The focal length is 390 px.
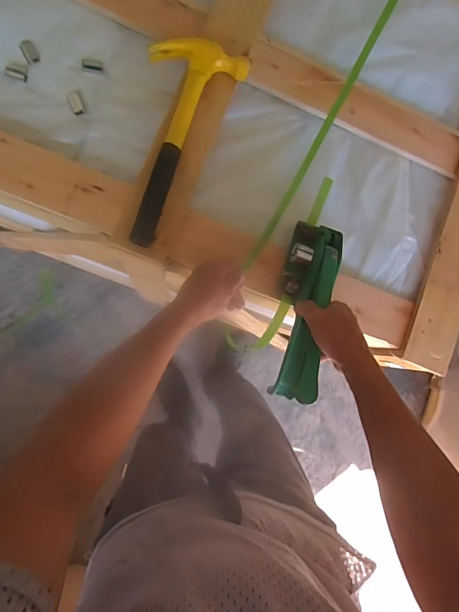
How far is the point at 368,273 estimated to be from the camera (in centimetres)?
63.7

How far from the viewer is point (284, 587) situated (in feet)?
1.003

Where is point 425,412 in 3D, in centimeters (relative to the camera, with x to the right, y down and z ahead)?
(76.5, 41.5, 151.1)

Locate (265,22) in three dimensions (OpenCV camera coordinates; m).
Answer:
(0.059, -0.462, 0.631)

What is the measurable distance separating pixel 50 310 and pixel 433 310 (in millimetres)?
1172

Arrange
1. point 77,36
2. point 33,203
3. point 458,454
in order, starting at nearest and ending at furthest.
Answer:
1. point 33,203
2. point 77,36
3. point 458,454

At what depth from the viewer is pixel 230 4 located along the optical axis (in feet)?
2.011

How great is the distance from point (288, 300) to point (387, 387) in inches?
7.69

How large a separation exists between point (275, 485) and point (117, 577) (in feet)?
1.054

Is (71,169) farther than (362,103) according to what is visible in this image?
No

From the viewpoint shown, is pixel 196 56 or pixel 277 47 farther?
pixel 277 47

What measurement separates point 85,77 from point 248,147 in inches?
10.74

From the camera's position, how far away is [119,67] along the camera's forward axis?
0.606 meters

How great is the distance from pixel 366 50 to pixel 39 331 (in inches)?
48.38

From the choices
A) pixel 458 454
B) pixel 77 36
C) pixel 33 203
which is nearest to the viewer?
pixel 33 203

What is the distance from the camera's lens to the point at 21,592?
0.756 ft

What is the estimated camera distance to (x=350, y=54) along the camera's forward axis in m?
0.661

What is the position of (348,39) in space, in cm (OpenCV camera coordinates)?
(20.7, -46.2, 66.9)

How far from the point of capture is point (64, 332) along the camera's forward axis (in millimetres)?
1325

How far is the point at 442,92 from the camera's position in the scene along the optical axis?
69.4 cm

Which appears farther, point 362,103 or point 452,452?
point 452,452

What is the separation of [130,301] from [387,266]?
2.954ft

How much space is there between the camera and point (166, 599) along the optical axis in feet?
0.965
